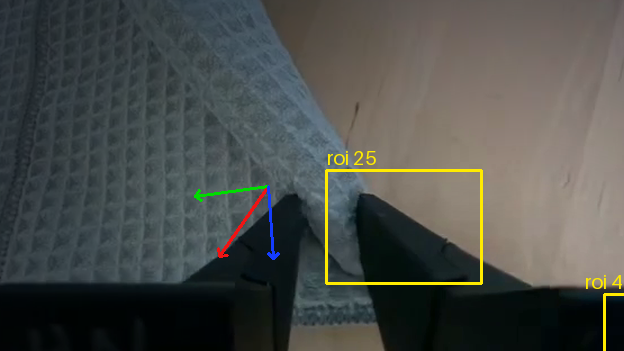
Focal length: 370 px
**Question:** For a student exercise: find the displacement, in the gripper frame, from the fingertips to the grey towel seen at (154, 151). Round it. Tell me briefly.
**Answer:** 6 centimeters left, 1 centimeter up and 2 centimeters forward, relative to the hand.

